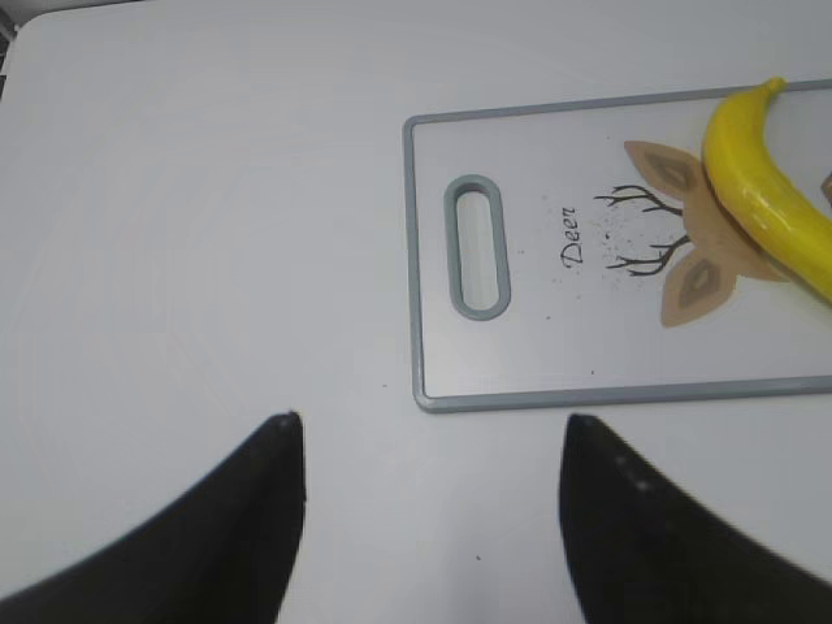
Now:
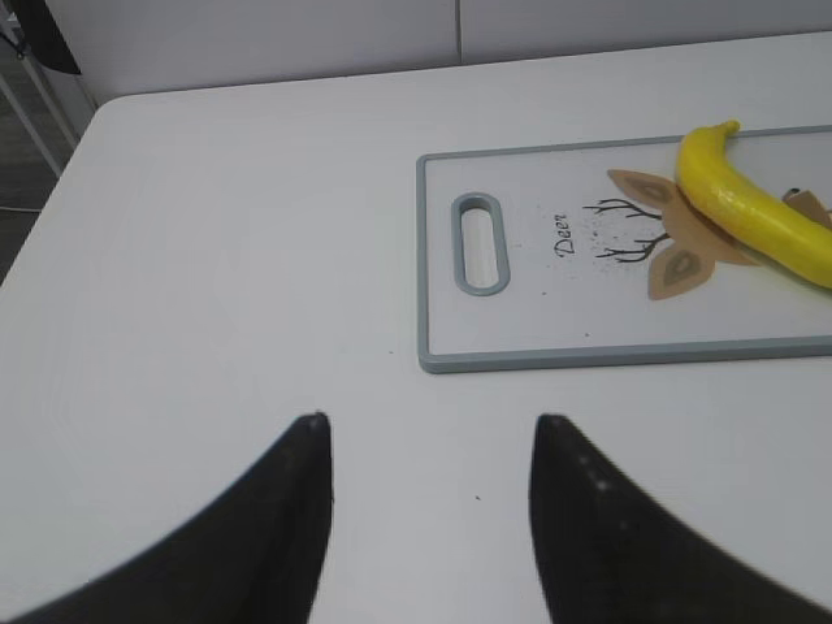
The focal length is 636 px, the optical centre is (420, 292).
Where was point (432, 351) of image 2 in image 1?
[427, 391]
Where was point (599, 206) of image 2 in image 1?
[613, 195]
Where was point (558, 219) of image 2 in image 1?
[566, 214]
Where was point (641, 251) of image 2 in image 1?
[657, 260]
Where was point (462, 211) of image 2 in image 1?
[457, 197]
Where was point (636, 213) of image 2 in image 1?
[654, 207]
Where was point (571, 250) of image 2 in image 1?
[579, 258]
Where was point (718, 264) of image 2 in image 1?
[740, 279]
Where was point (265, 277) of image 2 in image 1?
[242, 289]
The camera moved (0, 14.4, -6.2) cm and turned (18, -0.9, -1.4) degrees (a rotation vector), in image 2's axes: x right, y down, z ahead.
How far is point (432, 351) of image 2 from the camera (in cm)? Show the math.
In image 1: (427, 391)
Lens distortion: small
Corrected for the turn = (427, 391) rotated by (-18, 0.9, 1.4) degrees = (433, 614)
Disparity in y = 614 - 351 = 263 px
Pixels from centre = 614 - 292 = 322 px
Depth = (focal length * move down - pixels from centre * move ahead) / disparity = (636 * 14.4 - 322 * (-6.2)) / 263 = (9158.4 - (-1996.4)) / 263 = 11154.8 / 263 = 42.4 cm
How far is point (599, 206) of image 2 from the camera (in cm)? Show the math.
In image 1: (613, 195)
Lens distortion: small
Corrected for the turn = (613, 195) rotated by (-18, 0.9, 1.4) degrees = (624, 401)
Disparity in y = 401 - 206 = 195 px
Pixels from centre = 401 - 292 = 109 px
Depth = (focal length * move down - pixels from centre * move ahead) / disparity = (636 * 14.4 - 109 * (-6.2)) / 195 = (9158.4 - (-675.8)) / 195 = 9834.2 / 195 = 50.4 cm
